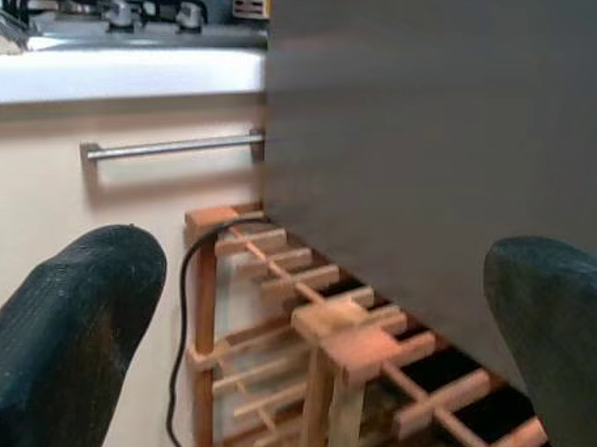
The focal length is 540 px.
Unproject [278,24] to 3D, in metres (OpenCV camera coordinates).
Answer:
(-0.018, -0.180, 0.474)

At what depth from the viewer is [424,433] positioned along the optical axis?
1.121ft

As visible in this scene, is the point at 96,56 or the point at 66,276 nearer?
the point at 66,276

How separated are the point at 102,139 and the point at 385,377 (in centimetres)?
32.1

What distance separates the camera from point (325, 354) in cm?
39.1

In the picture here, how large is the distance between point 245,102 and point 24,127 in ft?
0.695

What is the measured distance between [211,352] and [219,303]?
0.061m

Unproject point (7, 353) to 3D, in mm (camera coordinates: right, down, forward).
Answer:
(-33, 15, 59)

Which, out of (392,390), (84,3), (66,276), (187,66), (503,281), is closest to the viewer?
(66,276)

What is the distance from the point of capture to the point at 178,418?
2.210ft

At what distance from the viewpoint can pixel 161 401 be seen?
0.649 m

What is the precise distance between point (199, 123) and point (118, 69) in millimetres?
98

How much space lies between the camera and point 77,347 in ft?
0.218

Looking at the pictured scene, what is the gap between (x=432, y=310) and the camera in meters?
0.394

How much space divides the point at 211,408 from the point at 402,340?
0.345 m

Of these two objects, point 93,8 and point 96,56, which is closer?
point 96,56

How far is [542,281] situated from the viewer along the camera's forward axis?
0.085 metres

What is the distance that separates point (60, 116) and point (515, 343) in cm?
44.9

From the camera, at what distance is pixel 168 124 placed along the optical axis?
51.1 cm

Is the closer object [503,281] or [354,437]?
[503,281]

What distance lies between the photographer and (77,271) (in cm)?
7.4

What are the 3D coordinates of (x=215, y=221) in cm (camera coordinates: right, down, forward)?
(-8.6, -0.2, 55.0)

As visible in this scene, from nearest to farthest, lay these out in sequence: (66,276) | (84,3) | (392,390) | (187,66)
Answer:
(66,276), (392,390), (187,66), (84,3)
